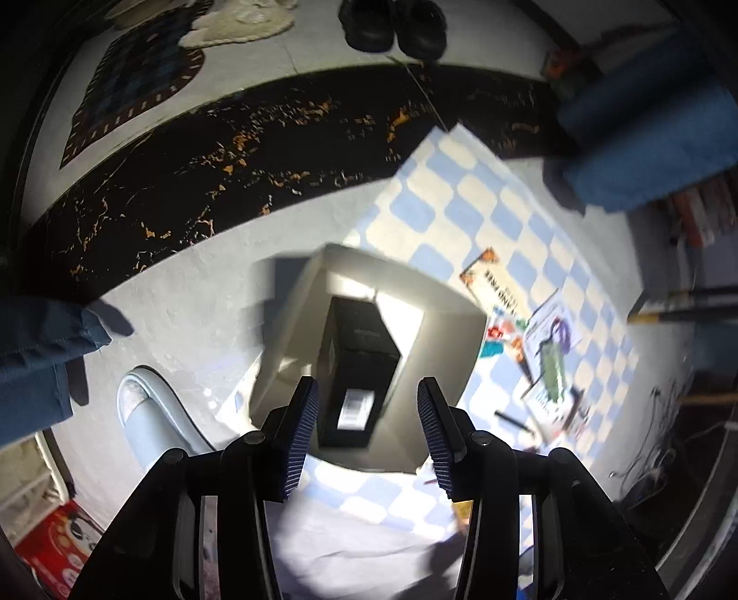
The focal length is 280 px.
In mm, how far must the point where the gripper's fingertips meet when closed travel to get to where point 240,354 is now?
232

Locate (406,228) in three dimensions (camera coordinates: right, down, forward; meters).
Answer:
(0.048, -0.100, 0.352)

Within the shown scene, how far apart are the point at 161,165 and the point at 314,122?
225 mm

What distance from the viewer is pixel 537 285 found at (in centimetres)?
39.5

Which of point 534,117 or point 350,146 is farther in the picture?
point 534,117

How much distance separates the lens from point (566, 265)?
1.342ft

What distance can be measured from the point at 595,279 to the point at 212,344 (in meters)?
0.640

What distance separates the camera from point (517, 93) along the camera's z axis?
0.396 m

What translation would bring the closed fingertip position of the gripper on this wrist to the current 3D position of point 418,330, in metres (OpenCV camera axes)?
(0.062, -0.007, 0.220)

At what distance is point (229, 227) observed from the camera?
30.6cm

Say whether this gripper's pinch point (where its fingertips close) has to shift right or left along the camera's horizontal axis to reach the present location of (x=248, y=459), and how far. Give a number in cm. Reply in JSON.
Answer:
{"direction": "left", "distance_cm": 3.7}

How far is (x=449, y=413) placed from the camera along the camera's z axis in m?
0.088

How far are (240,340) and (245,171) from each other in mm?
209

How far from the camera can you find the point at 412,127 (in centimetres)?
35.2

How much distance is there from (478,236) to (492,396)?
0.231m

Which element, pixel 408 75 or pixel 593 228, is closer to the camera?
pixel 408 75

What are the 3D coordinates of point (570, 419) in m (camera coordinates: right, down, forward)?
(0.371, 0.204, 0.403)

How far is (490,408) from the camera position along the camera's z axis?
0.380 meters

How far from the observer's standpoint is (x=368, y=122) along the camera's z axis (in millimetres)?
339

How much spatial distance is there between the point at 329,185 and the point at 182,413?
0.347 m

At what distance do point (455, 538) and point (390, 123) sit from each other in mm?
692

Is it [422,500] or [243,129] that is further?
[422,500]

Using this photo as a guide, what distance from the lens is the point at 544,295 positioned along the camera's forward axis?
0.398 metres

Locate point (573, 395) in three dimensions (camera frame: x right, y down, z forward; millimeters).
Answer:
(372, 159, 408)

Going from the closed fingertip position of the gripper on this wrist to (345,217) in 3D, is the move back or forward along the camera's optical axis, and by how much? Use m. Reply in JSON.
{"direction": "forward", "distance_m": 0.206}
